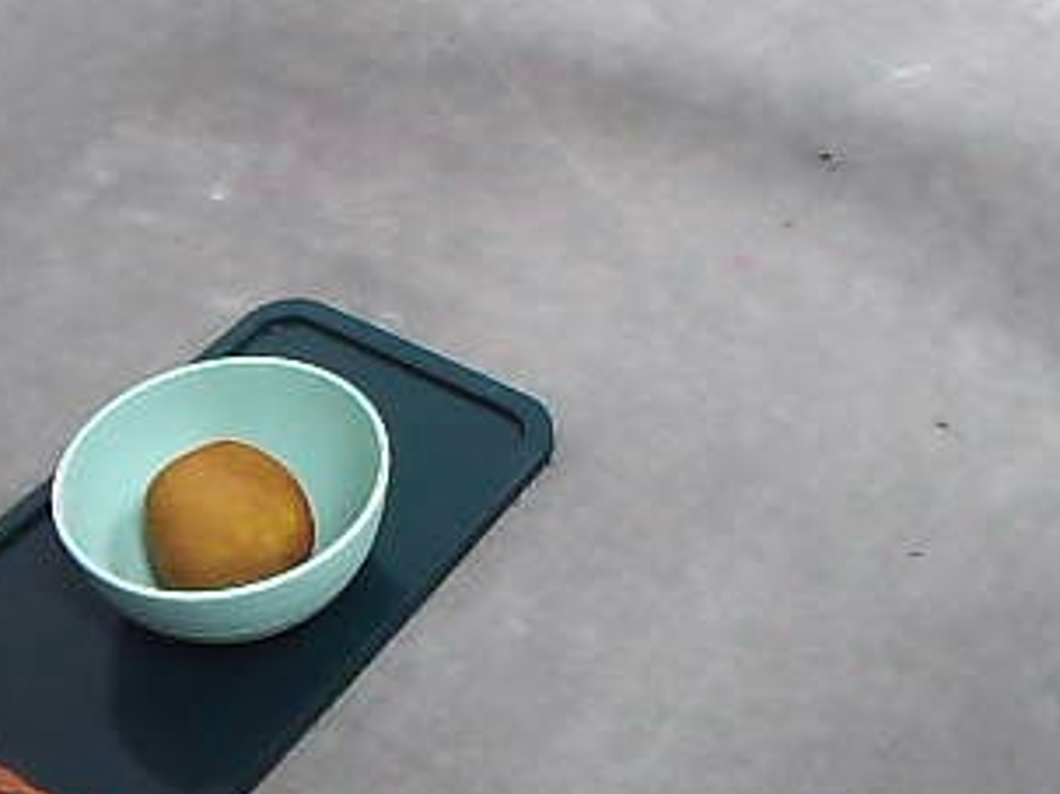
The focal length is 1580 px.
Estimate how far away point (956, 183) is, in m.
0.792
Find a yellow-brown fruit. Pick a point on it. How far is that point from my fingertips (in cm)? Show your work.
Where the fingertips would meet: at (550, 694), depth ≈ 12.3 cm
Yellow-brown fruit: at (229, 515), depth ≈ 56.8 cm
Ahead = object depth − fingertip depth = 56.8 − 12.3 = 44.5 cm
Right of the fingertips ≈ -11.1 cm
Down from the fingertips ≈ 4.3 cm
Straight-line distance = √(ahead² + right² + down²) = √(44.5² + (-11.1)² + 4.3²) = 46.1 cm
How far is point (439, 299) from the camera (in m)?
0.738
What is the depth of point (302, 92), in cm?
87.7
